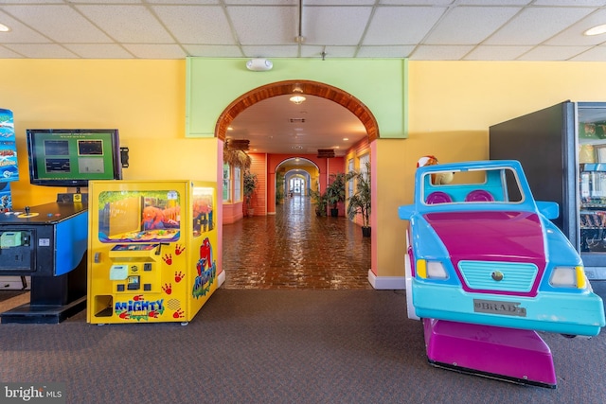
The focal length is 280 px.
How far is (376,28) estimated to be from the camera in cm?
305

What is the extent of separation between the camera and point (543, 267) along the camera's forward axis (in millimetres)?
1707

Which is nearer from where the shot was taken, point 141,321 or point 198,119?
point 141,321

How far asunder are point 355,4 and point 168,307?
3440mm

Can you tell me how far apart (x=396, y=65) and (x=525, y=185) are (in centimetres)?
242

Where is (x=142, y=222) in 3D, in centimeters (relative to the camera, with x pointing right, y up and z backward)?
(-170, -22, -295)

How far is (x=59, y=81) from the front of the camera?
3.78 m

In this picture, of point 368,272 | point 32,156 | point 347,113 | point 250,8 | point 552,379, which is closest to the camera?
point 552,379

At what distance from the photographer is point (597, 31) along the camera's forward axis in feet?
10.1

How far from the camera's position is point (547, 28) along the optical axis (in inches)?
120

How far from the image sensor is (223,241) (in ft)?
23.0

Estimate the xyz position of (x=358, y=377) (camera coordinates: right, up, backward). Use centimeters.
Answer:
(39, -125, -198)

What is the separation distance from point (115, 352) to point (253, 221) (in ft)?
29.1

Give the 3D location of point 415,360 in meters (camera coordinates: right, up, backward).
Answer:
(0.88, -1.25, -2.18)

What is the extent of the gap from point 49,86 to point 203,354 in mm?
4156

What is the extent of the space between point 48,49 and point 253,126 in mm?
4803

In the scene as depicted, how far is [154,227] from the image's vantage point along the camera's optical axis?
9.54ft

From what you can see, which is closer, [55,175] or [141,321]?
[141,321]

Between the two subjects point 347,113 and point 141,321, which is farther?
point 347,113

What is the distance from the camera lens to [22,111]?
3.80 metres

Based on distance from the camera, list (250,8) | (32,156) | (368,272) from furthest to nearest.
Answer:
(368,272) > (32,156) > (250,8)

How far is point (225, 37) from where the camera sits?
3215 mm

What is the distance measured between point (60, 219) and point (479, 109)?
5224mm
